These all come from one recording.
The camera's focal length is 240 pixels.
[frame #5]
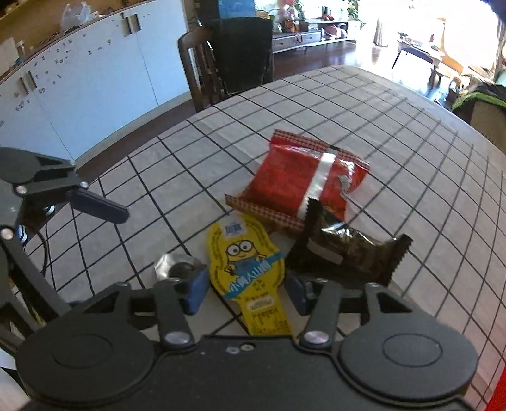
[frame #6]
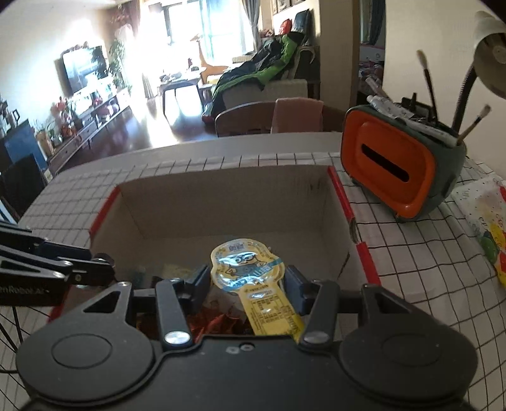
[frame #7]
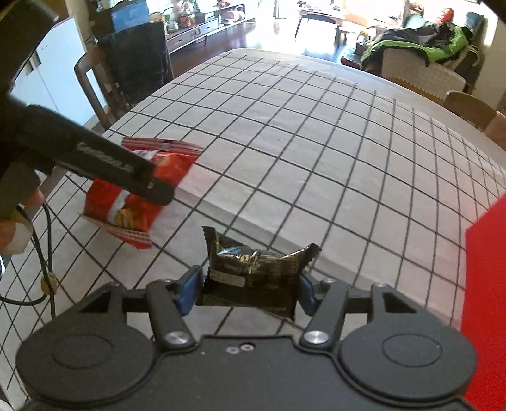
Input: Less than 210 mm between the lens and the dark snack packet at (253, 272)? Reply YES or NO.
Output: YES
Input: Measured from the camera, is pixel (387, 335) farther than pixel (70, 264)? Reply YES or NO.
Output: NO
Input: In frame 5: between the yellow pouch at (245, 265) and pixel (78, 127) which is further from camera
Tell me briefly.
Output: That's pixel (78, 127).
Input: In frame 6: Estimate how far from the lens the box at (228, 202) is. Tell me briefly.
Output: Estimated at 294 mm.
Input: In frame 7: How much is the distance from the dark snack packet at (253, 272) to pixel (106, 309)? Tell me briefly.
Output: Somewhere around 75 mm.
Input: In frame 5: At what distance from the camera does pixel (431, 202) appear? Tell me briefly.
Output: It's 190 mm away.
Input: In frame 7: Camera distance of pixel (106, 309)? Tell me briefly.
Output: That's 71 mm.
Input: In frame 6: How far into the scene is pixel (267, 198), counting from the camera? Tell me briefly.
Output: Maybe 287 mm.
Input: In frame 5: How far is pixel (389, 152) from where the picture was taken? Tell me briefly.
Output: 234 mm or so.
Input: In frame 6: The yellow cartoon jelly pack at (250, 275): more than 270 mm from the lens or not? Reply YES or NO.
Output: NO
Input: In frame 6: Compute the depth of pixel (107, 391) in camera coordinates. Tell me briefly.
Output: Estimated at 32 mm.
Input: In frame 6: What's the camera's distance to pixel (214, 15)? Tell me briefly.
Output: Its depth is about 3064 mm.
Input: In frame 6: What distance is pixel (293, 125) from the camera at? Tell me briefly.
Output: About 675 mm.
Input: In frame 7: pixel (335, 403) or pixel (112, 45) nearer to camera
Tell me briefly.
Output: The nearer one is pixel (335, 403).
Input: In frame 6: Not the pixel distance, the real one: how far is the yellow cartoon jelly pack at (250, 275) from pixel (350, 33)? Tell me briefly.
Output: I get 2090 mm.
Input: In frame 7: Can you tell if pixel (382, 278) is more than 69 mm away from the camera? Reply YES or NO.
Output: YES
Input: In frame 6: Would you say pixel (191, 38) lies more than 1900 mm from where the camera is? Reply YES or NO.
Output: YES
